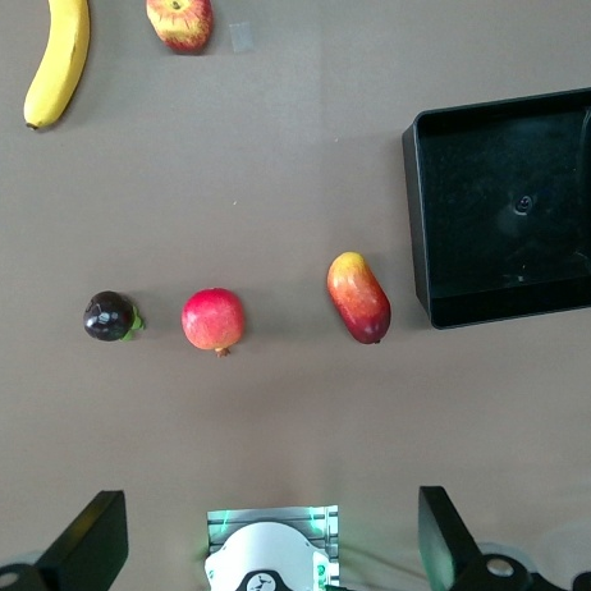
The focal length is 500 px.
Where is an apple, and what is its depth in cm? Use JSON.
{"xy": [182, 22], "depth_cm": 51.4}
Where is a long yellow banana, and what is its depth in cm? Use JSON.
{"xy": [56, 77], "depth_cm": 55.0}
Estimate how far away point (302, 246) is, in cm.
64.0
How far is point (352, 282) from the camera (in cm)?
60.9
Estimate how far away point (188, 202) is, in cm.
61.9
